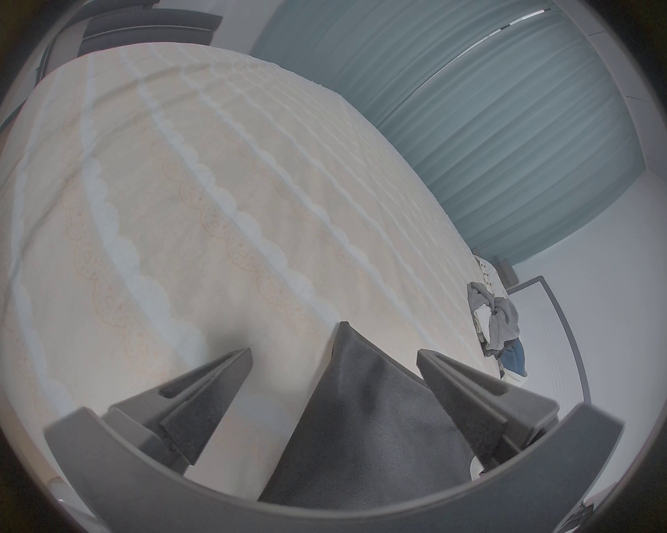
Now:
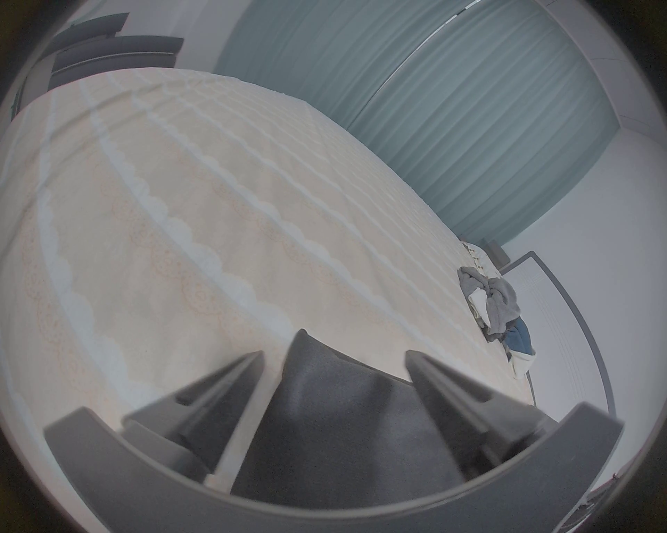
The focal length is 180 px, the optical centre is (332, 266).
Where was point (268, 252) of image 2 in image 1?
[322, 253]
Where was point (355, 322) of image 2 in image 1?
[384, 322]
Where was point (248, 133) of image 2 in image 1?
[297, 129]
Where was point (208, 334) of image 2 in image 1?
[279, 321]
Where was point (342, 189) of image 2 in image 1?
[376, 197]
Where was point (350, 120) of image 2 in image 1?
[381, 119]
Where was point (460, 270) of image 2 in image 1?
[469, 284]
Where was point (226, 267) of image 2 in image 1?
[291, 264]
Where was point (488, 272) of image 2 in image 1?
[495, 290]
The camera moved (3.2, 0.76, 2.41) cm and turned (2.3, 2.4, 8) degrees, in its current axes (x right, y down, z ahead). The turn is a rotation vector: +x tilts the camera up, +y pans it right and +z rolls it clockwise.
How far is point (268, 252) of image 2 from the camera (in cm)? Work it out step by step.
In image 1: (322, 253)
Lens distortion: small
Corrected for the turn = (322, 253) rotated by (-2.3, -2.4, -8) degrees = (313, 262)
Disparity in x = 313 − 268 = 45 px
Pixels from centre = 313 − 332 = -19 px
Depth = (focal length × move right − pixels from centre × move ahead) ÷ disparity = (180 × 3.2 − (-19) × 2.41) ÷ 45 = (576 − (-45.79)) ÷ 45 = 621.79 ÷ 45 = 13.8 cm
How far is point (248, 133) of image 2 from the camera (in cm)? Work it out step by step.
In image 1: (297, 129)
Lens distortion: too large to triangulate
Depth ≈ 22.0 cm
